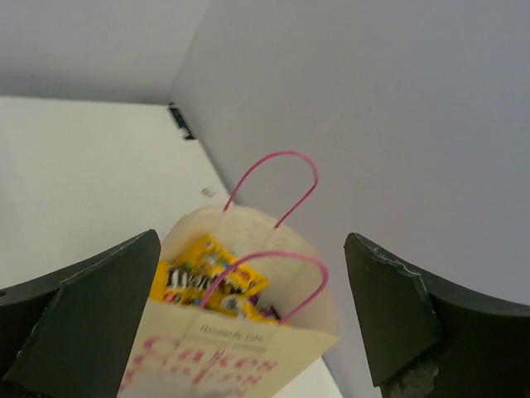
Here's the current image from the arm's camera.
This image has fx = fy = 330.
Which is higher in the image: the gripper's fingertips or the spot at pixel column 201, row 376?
The gripper's fingertips
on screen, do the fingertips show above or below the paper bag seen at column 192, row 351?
Above
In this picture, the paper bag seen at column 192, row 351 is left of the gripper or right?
Left
